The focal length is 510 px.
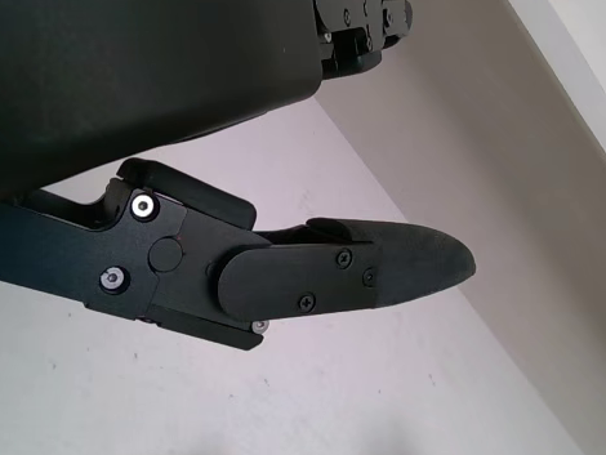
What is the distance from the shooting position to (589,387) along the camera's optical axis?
696 mm

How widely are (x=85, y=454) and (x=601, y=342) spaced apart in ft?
2.20

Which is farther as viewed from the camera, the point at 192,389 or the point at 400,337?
the point at 400,337

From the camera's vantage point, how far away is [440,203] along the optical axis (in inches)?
25.03

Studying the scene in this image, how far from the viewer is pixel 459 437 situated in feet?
1.47

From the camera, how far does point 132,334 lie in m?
0.24

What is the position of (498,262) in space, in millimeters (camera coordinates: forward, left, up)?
(654, -247, -43)

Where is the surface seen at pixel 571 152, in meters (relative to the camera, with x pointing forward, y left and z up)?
(0.595, -0.311, 0.087)

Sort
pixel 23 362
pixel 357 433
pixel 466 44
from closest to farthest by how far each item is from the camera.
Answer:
1. pixel 23 362
2. pixel 357 433
3. pixel 466 44

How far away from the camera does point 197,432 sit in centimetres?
24.8

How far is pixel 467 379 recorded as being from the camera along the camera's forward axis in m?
0.51

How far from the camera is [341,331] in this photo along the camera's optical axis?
0.38 meters

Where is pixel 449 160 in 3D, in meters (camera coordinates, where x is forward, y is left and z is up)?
(0.620, -0.177, 0.082)

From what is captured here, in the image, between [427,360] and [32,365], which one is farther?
[427,360]

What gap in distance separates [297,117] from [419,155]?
18.6 centimetres

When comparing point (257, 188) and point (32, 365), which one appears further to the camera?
point (257, 188)

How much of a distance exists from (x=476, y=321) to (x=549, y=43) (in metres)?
0.32

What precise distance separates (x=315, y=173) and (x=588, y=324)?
434 mm

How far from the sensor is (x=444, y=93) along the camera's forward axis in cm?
59.7

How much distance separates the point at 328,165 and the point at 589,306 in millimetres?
399

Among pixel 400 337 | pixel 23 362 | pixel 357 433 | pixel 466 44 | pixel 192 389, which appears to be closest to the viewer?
pixel 23 362

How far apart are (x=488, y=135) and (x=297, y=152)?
10.39 inches

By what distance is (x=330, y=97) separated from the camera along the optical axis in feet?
1.97
